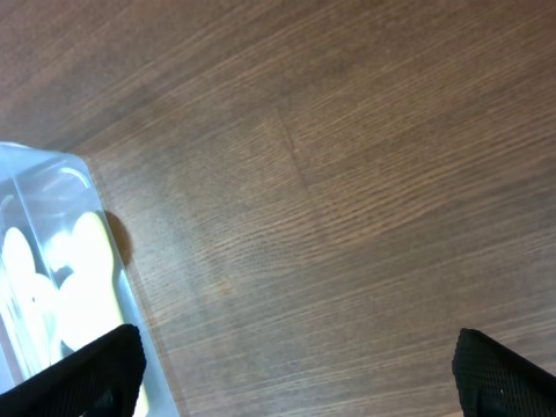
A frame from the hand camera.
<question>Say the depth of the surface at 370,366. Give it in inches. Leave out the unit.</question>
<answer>9.4</answer>
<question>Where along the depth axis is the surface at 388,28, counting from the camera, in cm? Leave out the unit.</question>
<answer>22.2</answer>
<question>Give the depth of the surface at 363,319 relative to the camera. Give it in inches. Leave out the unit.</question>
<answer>9.4</answer>
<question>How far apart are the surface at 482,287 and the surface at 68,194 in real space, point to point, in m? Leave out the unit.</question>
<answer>0.302</answer>
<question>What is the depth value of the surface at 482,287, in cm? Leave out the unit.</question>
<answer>21.5</answer>
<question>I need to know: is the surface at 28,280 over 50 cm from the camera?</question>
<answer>No</answer>
